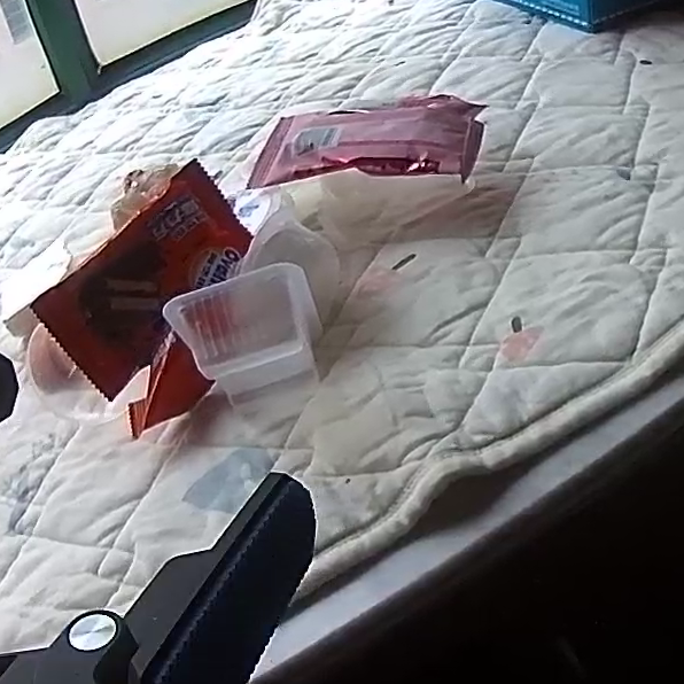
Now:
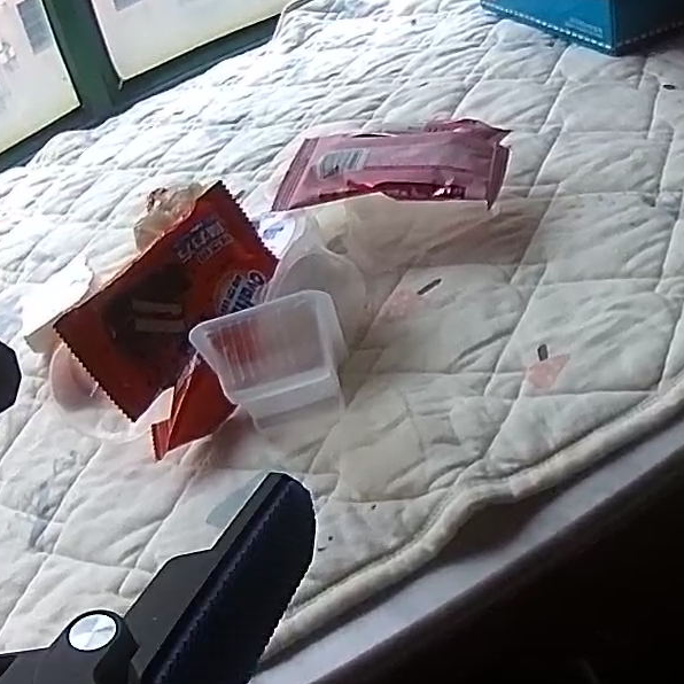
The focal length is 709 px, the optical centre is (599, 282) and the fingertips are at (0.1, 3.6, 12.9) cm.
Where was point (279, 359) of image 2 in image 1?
[252, 333]
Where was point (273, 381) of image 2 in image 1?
[246, 355]
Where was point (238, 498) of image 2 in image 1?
[218, 480]
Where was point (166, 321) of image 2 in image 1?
[141, 299]
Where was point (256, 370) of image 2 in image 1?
[229, 344]
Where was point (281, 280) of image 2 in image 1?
[255, 256]
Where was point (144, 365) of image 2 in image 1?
[119, 345]
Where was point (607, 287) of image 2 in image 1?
[581, 259]
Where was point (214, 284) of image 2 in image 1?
[188, 262]
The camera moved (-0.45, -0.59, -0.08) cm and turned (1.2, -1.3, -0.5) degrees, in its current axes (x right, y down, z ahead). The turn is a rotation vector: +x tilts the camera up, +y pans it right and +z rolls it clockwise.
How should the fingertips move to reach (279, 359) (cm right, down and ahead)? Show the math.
Match in image 1: (252, 333)
Lens distortion: too large to triangulate
Depth: about 25.4 cm
Right of the camera: about -12.4 cm
Down from the camera: about 3.0 cm
Offset = (right, down, depth) - fingertips = (-12.4, 3.0, 25.4) - (0.1, 3.6, 12.9) = (-12.5, -0.6, 12.5) cm
Between the fingers? no
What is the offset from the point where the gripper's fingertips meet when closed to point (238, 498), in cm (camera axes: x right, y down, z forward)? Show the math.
Match in image 1: (218, 480)
Lens distortion: too large to triangulate
Depth: about 26.8 cm
Right of the camera: about -15.7 cm
Down from the camera: about 9.4 cm
Offset = (right, down, depth) - fingertips = (-15.7, 9.4, 26.8) - (0.1, 3.6, 12.9) = (-15.8, 5.8, 13.9) cm
Between the fingers? no
